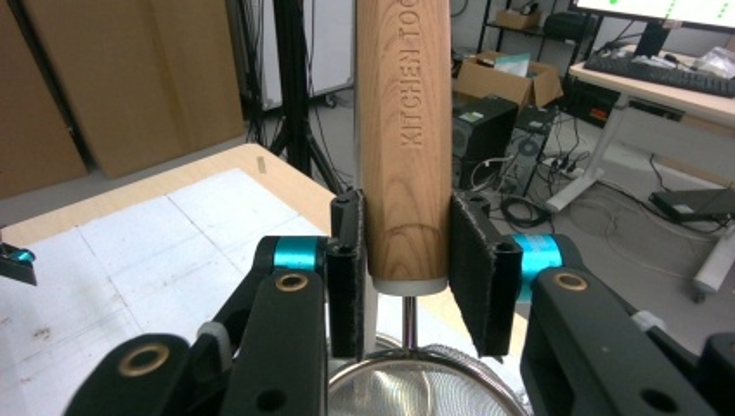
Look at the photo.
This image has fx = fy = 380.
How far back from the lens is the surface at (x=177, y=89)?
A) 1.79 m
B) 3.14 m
A)
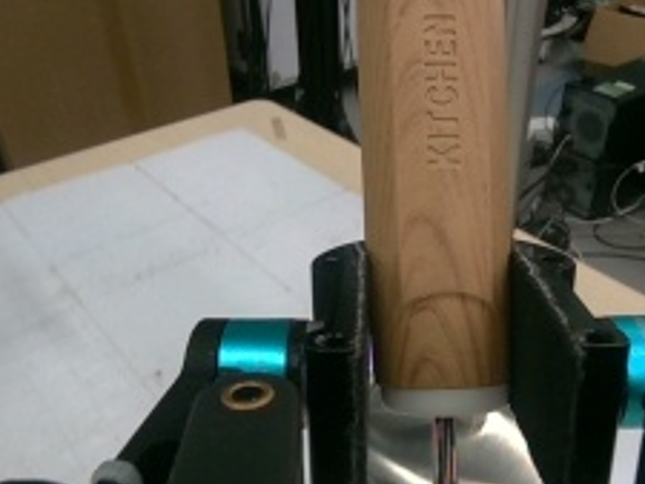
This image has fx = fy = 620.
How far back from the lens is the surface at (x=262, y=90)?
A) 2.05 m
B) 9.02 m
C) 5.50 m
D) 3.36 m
A)
